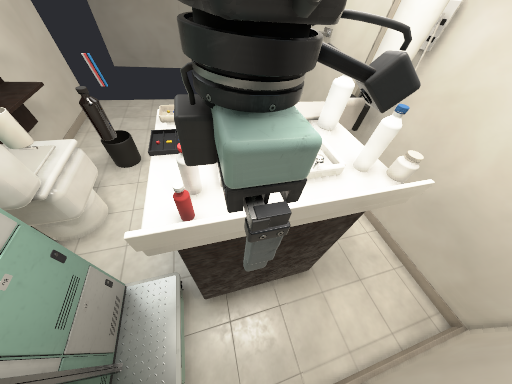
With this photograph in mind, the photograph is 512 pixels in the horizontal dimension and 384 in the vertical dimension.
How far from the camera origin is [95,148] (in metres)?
1.831

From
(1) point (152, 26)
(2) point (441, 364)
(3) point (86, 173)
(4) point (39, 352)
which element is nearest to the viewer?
(4) point (39, 352)

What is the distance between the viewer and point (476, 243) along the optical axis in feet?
3.122

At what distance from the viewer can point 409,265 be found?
1.295m

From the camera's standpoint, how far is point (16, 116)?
50.51 inches

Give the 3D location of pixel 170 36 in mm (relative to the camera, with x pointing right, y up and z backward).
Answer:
(-1533, 2788, -3238)

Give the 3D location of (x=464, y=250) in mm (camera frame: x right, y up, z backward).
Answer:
(1157, -325, -1002)

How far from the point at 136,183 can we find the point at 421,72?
219.5 cm

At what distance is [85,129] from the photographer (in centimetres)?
201.6

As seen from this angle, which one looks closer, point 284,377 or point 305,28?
point 305,28

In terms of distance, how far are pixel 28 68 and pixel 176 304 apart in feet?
7.402

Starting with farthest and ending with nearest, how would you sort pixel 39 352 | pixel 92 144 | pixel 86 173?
pixel 92 144
pixel 86 173
pixel 39 352

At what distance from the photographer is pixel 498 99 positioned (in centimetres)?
81.6

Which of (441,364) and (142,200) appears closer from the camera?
(441,364)

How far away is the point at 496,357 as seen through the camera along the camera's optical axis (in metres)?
0.659

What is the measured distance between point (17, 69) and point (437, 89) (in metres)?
2.922

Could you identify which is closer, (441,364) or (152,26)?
(441,364)

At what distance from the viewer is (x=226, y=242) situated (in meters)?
0.573

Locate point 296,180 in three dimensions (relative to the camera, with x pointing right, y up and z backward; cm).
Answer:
(2.3, 0.6, -10.1)

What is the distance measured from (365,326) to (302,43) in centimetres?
145.0

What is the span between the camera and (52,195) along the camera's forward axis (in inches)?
36.72

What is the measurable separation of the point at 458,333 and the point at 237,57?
1.717 meters

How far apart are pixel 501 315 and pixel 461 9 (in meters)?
1.527
